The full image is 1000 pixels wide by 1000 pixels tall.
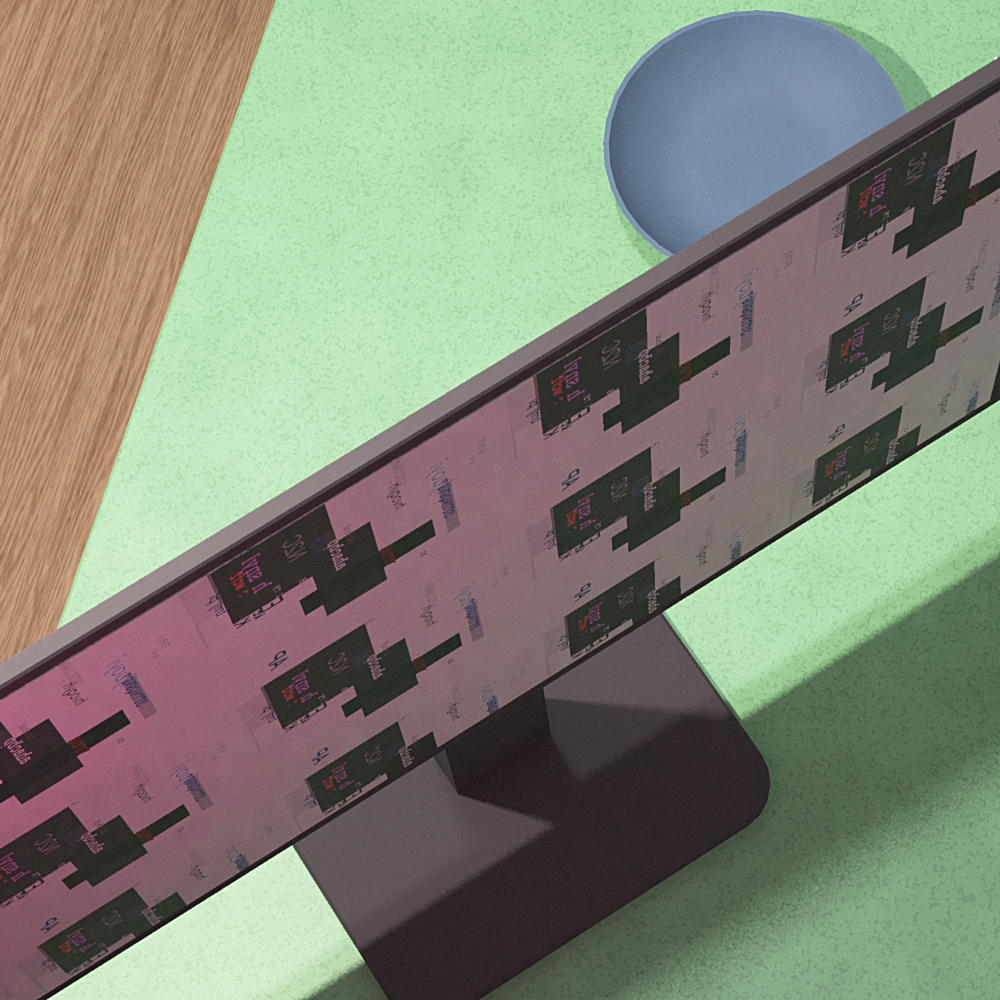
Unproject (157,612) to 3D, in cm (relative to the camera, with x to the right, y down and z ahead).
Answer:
(-11.7, 3.8, 95.6)

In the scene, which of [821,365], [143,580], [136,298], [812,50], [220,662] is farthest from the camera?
[136,298]

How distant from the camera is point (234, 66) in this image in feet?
7.508

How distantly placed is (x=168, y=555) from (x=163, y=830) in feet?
1.078

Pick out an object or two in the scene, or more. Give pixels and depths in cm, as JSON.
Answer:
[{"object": "bowl", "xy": [736, 119], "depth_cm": 152.3}]

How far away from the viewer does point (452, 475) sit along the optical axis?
3.303 ft

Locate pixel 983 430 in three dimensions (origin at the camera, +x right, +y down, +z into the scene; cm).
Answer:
(25.1, -3.6, 145.3)

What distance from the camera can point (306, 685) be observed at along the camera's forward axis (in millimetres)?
1102

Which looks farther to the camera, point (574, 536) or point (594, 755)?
point (594, 755)

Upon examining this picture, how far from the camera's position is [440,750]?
1.277m

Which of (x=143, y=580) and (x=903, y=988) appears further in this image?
(x=903, y=988)

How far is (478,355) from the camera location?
1.487 meters

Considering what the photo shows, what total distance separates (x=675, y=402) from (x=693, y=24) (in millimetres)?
491

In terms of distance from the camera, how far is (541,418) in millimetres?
1010

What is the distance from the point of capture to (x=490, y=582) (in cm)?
112.5

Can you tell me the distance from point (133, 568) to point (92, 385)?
0.759 m

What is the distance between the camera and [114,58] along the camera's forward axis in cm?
229.8

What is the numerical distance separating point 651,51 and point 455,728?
1.433ft
